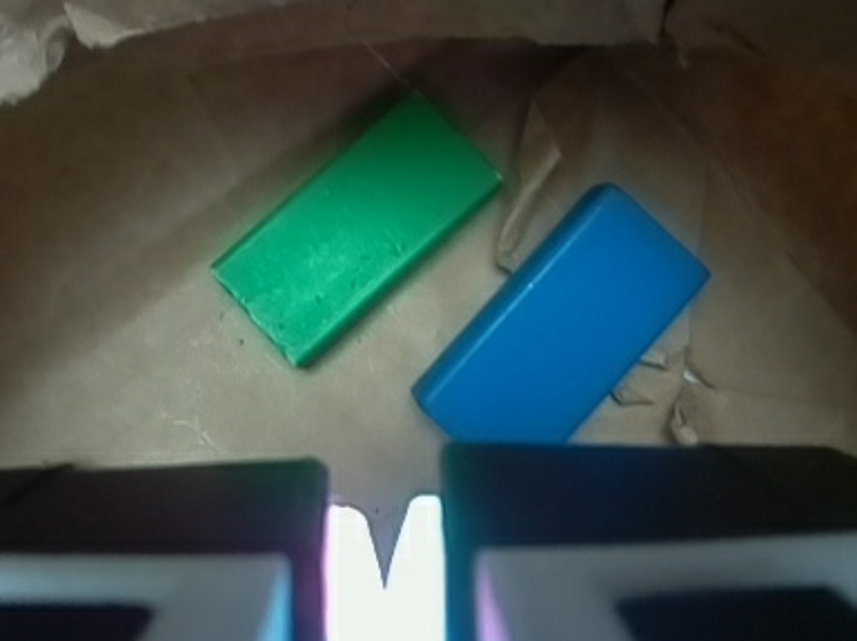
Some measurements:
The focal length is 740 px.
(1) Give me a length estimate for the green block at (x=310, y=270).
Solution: approx. 6 cm
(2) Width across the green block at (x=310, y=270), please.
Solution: approx. 3 cm
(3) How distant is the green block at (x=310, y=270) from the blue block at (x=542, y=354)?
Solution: approx. 5 cm
